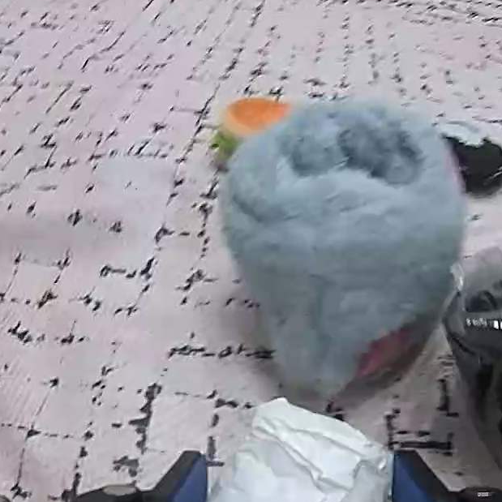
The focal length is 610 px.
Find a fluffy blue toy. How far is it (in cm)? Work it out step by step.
Position in the image: (343, 205)
Edges: (245, 279), (461, 190)
Apparent span = sqrt((461 - 245)^2 + (279 - 190)^2) = 234 px
Actual span ≈ 7.1 cm
Distance = focal length * actual span / apparent span = 610 * 7.1 / 234 = 18.5 cm
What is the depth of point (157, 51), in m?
0.398
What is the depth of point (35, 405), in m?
0.192
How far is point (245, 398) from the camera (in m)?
0.201
